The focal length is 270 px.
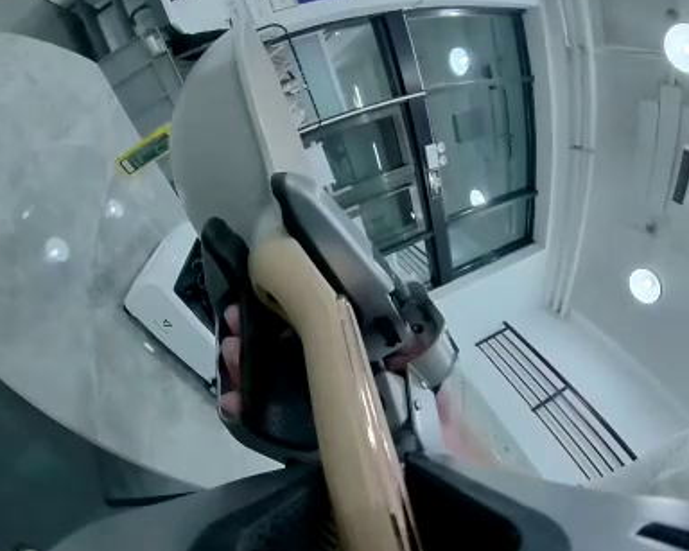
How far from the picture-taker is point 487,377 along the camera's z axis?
3.616 metres

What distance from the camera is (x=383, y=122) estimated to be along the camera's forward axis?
293.3 cm

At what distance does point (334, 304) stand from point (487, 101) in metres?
4.181

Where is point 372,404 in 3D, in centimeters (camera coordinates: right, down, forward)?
(0.8, 4.1, 7.9)

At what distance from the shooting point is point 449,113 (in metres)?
3.066

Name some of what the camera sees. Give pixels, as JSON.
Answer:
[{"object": "glass-paned wall", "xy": [427, 128]}]

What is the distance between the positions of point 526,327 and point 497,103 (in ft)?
11.534

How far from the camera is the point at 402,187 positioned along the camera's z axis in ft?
10.811

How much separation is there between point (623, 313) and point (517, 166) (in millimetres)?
2729

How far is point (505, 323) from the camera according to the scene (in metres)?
4.245

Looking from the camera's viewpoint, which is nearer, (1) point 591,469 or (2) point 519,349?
(1) point 591,469

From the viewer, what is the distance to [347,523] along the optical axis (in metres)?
0.058

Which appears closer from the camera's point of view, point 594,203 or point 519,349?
point 594,203

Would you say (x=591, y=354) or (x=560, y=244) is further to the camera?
(x=560, y=244)

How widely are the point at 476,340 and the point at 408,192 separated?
2.735 meters

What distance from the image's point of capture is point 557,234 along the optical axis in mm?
3697

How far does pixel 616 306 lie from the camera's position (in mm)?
2933

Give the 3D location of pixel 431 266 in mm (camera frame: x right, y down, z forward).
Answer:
(1269, -156, 3890)
